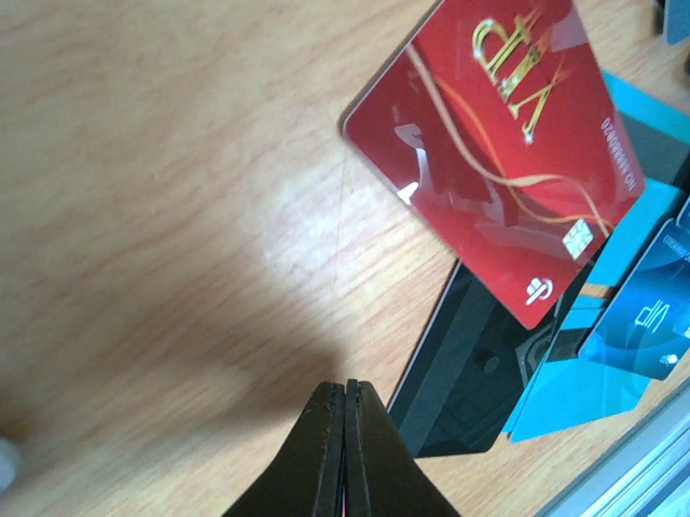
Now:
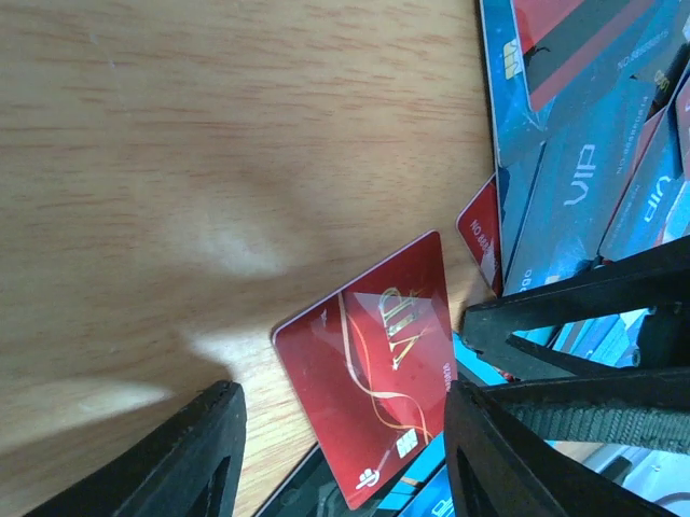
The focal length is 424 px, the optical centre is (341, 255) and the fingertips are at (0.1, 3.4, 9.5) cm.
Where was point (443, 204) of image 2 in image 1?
out of view
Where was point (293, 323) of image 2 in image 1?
[364, 106]
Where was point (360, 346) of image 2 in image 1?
[468, 120]
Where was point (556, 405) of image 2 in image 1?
out of view
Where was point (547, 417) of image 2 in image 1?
out of view
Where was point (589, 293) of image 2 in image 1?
out of view
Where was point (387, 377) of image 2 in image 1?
[522, 156]
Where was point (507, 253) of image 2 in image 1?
out of view
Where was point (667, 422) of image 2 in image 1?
out of view
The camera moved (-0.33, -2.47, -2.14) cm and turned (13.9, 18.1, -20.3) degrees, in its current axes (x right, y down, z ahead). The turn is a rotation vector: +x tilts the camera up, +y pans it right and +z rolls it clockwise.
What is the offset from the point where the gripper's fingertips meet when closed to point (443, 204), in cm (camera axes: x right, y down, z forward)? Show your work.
Match in image 1: out of view, so can't triangulate
Depth: about 11.3 cm
Right of the camera = (x - centre x) * depth / focal length = (443 - 341) * 11.3 / 424 = 2.7 cm
Down from the camera = (y - centre y) * depth / focal length = (204 - 255) * 11.3 / 424 = -1.4 cm
Offset = (right, down, depth) - fingertips = (2.7, -1.4, 11.3) - (0.1, 3.4, 9.5) = (2.6, -4.8, 1.8) cm
Between the fingers? no
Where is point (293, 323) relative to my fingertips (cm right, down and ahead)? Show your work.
Match in image 1: (364, 106)
Lens distortion: small
Without the rotation = (364, 106) rotated by (-13.9, -18.1, 20.3) degrees = (264, 205)
Shift in y = 205 - 323 = -118 px
Pixels from centre = 205 - 255 = -50 px
Depth = (focal length * move down - pixels from centre * move ahead) / shift = (424 * (-2.47) - (-50) * (-2.14)) / (-118) = (-1047.28 - 107) / (-118) = -1154.28 / (-118) = 9.8 cm
Right of the camera = (x - centre x) * depth / focal length = (293 - 341) * 9.8 / 424 = -1.1 cm
Down from the camera = (y - centre y) * depth / focal length = (323 - 255) * 9.8 / 424 = 1.6 cm
Offset = (right, down, depth) - fingertips = (-1.1, 1.6, 9.8) - (0.1, 3.4, 9.5) = (-1.2, -1.8, 0.3) cm
Between the fingers? maybe
